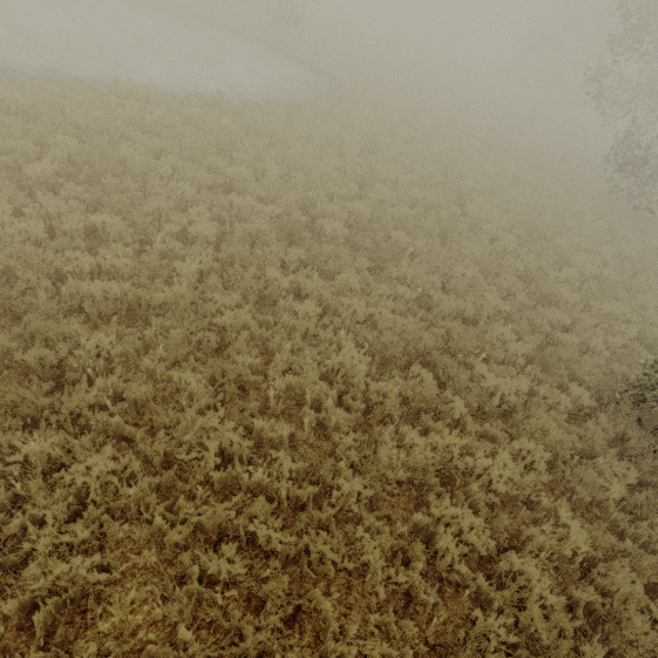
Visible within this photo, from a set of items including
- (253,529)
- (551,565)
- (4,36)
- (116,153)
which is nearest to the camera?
(253,529)

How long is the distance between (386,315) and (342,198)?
5.46 m

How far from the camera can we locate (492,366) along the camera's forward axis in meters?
8.20

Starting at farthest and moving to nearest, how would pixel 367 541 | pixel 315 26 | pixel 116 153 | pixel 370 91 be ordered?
pixel 315 26
pixel 370 91
pixel 116 153
pixel 367 541

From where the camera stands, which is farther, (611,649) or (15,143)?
(15,143)

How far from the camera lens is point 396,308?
8.91m

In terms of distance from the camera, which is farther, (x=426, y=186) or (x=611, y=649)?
(x=426, y=186)

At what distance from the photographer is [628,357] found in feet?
31.2

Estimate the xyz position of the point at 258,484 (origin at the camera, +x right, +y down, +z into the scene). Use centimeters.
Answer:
(-84, 188, 523)

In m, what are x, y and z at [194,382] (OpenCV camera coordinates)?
(-1.77, 0.73, 5.88)

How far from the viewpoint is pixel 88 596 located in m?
4.06

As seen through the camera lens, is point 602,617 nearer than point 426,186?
Yes

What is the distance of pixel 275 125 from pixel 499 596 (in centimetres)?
1453

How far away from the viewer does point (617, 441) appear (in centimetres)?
791

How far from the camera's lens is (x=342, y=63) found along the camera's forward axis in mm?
28426

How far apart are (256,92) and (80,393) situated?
1746 cm

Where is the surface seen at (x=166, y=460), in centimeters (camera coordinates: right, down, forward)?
(-196, 161, 533)

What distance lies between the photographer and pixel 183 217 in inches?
360

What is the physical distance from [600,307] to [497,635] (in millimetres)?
9177

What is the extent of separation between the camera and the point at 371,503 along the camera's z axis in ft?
18.4

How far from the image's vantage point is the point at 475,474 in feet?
19.7
